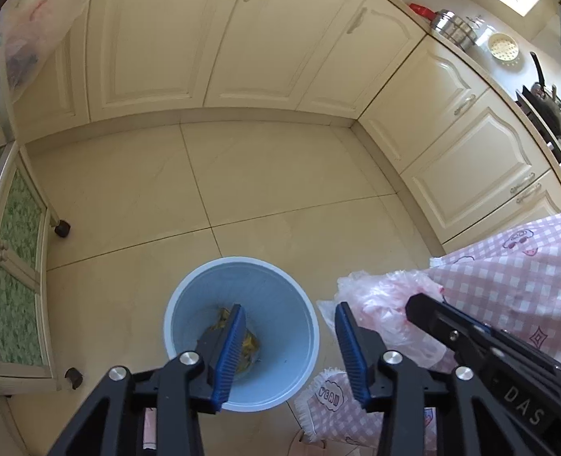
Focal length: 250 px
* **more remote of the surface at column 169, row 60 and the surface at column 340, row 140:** The surface at column 340, row 140
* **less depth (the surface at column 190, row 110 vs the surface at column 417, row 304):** The surface at column 417, row 304
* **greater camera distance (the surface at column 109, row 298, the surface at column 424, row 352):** The surface at column 109, row 298
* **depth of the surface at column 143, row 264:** 22.5 inches
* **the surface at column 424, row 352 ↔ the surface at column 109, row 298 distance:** 25.2 inches
